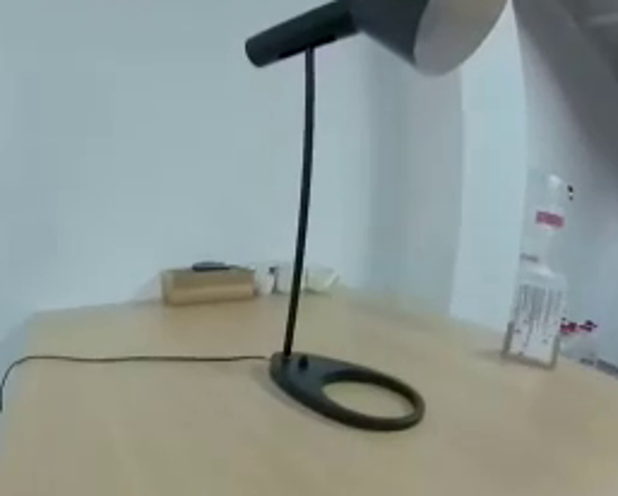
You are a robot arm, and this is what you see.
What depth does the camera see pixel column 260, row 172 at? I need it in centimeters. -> 118.0 cm
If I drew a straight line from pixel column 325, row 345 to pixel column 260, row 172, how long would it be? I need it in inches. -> 27.0 in
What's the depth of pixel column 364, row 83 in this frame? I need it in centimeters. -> 142.2 cm
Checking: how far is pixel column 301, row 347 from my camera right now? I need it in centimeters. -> 62.1 cm
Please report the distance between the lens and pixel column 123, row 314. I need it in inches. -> 31.0 in
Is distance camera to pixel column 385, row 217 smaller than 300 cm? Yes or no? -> yes
